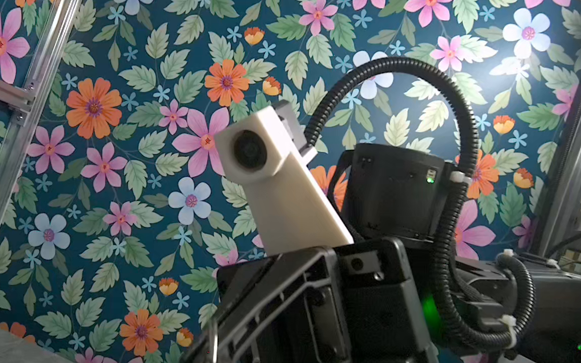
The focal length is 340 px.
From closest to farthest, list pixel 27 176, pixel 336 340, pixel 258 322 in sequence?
pixel 258 322 < pixel 336 340 < pixel 27 176

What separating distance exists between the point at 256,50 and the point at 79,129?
0.393m

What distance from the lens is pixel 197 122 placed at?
662 mm

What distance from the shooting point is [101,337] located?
2.029 ft

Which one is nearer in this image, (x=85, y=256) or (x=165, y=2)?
(x=85, y=256)

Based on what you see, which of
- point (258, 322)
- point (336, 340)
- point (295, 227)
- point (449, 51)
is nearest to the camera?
point (258, 322)

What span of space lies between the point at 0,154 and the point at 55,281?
265 mm

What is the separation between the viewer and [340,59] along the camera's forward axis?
2.333 ft

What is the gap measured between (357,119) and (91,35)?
565 mm

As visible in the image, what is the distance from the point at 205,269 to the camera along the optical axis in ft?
2.162

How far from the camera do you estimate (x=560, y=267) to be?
393mm

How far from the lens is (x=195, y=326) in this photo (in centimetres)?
65.3

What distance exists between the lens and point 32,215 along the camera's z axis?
0.600 m

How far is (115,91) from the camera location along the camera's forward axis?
25.05 inches

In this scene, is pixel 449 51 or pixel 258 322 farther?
pixel 449 51

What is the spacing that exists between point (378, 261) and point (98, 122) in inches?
25.37

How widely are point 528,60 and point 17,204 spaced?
1.046 metres

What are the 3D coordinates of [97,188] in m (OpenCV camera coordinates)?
(-0.393, 0.013, 0.625)

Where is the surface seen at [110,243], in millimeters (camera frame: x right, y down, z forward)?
(-365, 118, 627)

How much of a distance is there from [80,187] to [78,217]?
0.057 meters

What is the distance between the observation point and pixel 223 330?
123 millimetres

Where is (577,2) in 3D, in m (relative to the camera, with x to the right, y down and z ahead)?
(0.531, -0.320, 0.792)
